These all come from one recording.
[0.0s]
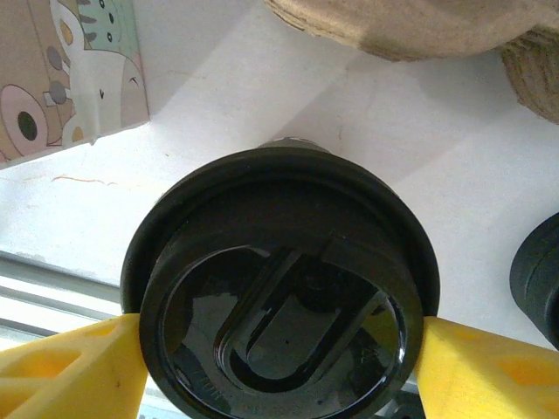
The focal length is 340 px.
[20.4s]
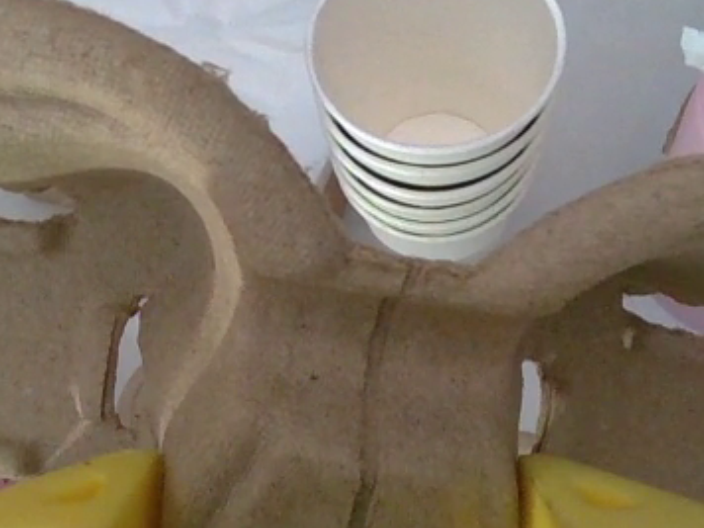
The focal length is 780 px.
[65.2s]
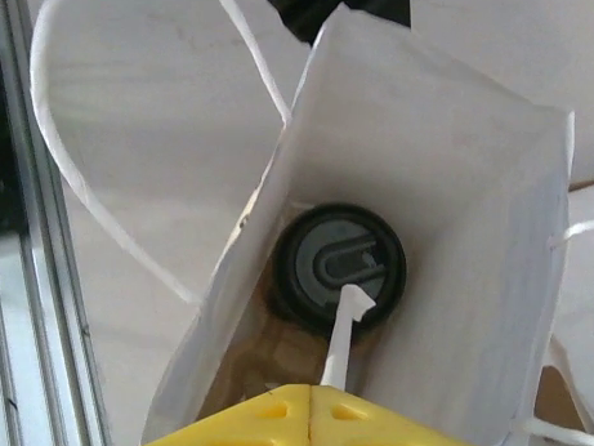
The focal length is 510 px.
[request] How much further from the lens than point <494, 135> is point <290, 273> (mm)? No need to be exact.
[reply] 76 millimeters.
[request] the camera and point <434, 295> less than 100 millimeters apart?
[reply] No.
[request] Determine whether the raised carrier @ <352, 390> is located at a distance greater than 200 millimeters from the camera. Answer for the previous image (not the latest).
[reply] No.
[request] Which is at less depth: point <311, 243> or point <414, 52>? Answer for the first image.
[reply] Point <311, 243>.
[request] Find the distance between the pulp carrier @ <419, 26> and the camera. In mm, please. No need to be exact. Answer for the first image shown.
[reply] 96 millimeters.
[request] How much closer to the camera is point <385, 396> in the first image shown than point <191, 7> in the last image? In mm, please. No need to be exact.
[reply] 448 millimeters.
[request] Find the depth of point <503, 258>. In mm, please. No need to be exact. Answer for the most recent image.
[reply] 236 millimeters.
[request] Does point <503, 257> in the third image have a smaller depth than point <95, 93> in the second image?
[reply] No.
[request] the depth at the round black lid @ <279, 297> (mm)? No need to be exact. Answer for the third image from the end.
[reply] 84 millimeters.
